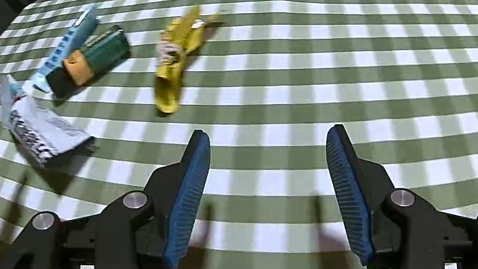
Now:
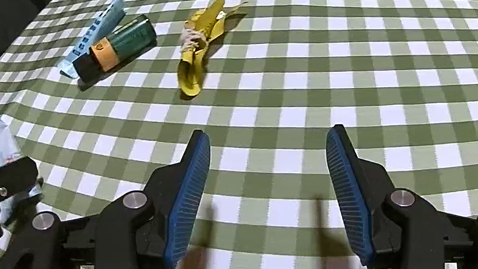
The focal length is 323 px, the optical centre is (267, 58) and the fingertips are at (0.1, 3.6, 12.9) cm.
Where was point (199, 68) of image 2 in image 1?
[176, 82]
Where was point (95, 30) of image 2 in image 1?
[68, 41]
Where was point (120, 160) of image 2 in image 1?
[97, 182]
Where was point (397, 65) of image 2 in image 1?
[382, 77]
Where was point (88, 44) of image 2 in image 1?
[61, 57]
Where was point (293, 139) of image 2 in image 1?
[277, 158]
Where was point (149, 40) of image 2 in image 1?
[123, 51]
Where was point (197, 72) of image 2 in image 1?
[174, 86]
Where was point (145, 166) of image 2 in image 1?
[124, 186]
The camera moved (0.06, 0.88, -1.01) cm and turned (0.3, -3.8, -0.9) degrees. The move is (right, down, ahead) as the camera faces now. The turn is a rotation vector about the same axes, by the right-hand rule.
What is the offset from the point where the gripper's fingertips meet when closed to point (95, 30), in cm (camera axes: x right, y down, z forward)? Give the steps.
Same point in image 1: (68, 41)
Lens distortion: too large to triangulate
Depth ~ 24.5 cm
Right of the camera ~ -14.6 cm
Down from the camera ~ -2.4 cm
Offset = (right, down, depth) - fingertips = (-14.6, -2.4, 24.5) - (0.1, 3.6, 12.9) = (-14.7, -6.0, 11.6) cm
Between the fingers? no
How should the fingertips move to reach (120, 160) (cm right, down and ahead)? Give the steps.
Same point in image 1: (97, 182)
Lens distortion: too large to triangulate
Depth ~ 17.0 cm
Right of the camera ~ -8.7 cm
Down from the camera ~ 6.0 cm
Offset = (right, down, depth) - fingertips = (-8.7, 6.0, 17.0) - (0.1, 3.6, 12.9) = (-8.8, 2.4, 4.1) cm
Between the fingers? no
